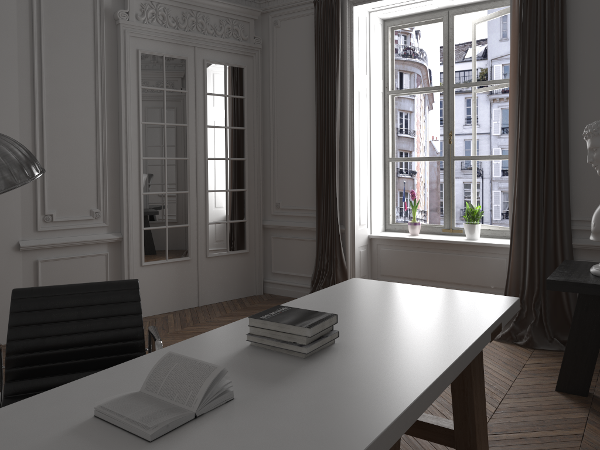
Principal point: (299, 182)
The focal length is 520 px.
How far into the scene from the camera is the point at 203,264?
5.31 metres

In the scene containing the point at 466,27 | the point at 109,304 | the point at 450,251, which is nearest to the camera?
the point at 109,304

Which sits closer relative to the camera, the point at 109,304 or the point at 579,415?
the point at 109,304

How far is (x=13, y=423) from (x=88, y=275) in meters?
3.53

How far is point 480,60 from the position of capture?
7907 mm

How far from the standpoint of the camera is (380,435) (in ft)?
3.98

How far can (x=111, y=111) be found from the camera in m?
4.73

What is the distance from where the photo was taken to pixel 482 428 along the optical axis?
89.1 inches

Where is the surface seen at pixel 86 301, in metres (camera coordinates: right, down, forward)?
(-0.85, 0.47, 2.06)

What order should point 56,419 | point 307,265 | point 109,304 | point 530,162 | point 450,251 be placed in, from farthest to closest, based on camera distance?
point 307,265, point 450,251, point 530,162, point 109,304, point 56,419

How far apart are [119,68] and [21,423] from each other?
3.94 meters

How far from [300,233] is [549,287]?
9.92ft

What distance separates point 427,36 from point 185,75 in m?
4.60

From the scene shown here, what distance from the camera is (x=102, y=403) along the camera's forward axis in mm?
1313

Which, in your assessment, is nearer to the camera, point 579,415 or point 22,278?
point 579,415

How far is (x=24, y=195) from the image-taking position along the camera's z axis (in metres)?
4.28

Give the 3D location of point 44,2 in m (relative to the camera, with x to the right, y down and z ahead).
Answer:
(-2.15, -1.52, 4.36)

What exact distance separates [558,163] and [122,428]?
148 inches

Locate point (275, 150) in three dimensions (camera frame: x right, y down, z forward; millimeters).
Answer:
(-269, -361, 5728)

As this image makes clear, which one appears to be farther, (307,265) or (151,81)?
(307,265)

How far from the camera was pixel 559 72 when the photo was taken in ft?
13.2

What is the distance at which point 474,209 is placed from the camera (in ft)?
16.1

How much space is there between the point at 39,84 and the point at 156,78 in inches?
40.4
